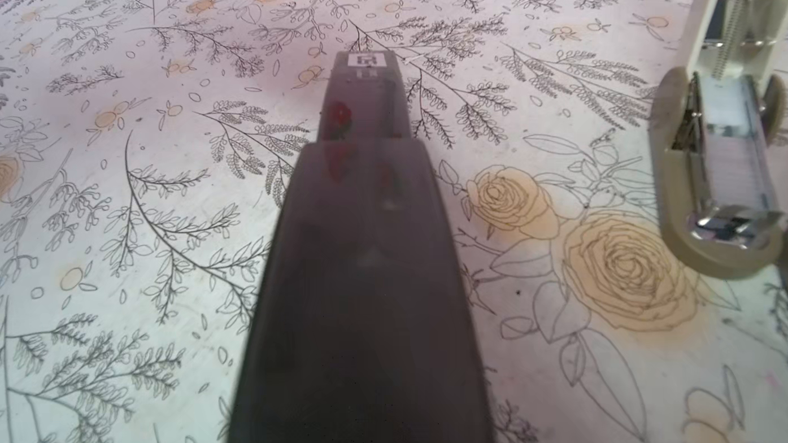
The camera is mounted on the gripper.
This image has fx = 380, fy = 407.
Prompt: In a camera frame with z pointing forward, is the z-offset from the cream stapler at (719, 101) to the black stapler at (361, 426) negative or positive?
Response: negative

Prompt: Turn the image a quarter turn anticlockwise: which of the black stapler at (361, 426) or the cream stapler at (719, 101) is then nearer the left-hand edge?
Response: the cream stapler

Prompt: Towing the cream stapler at (719, 101) and the black stapler at (361, 426) away from the lens together, is the black stapler at (361, 426) the trailing one?
Response: yes

Prompt: In the camera image, the black stapler at (361, 426) is present on which side of the cream stapler at (719, 101): right or left?
Response: left

Prompt: Once the picture is given a quarter turn to the left, is the cream stapler at (719, 101) positioned higher or lower than the black stapler at (361, 426)?
Response: higher

